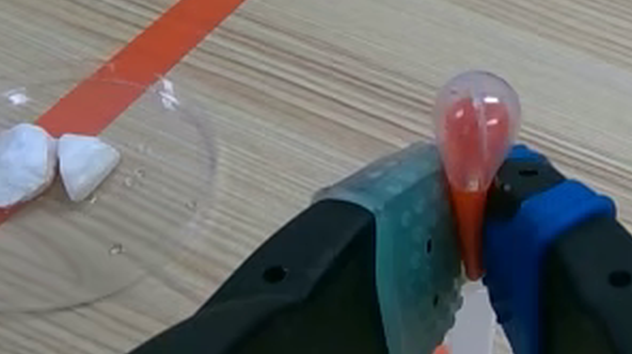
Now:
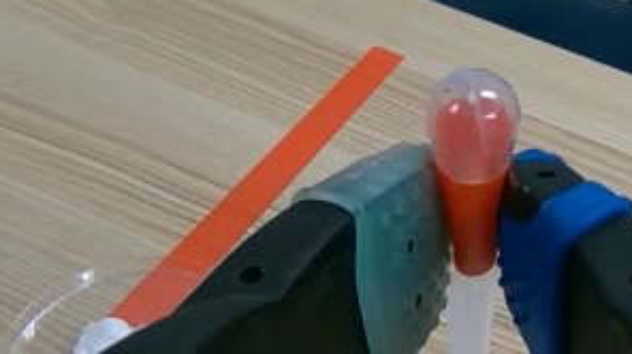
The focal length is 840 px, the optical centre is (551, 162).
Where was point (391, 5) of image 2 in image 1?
out of view
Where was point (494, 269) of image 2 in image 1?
on the gripper
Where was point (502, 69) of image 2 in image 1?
out of view
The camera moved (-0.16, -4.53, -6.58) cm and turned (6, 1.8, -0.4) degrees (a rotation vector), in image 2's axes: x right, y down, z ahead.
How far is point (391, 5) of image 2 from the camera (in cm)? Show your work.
Same point in image 1: out of view, so can't triangulate
Depth ≈ 51.4 cm
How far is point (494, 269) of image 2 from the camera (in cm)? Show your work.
Same point in image 1: it moves with the camera, so can't triangulate
Depth ≈ 11.8 cm
